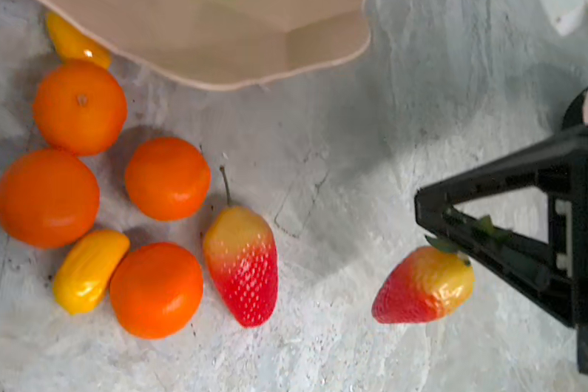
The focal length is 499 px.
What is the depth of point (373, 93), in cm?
36.8
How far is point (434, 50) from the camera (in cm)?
41.1
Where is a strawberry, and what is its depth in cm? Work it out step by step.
Location: (243, 263)
Endpoints: (204, 260), (272, 235)
Size in the image = √((272 − 204)² + (260 − 235)²) = 72 px
True size ≈ 3.6 cm
Depth = focal length × true size ÷ size in the image = 499 × 3.6 ÷ 72 = 25.0 cm
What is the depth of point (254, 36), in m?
0.30
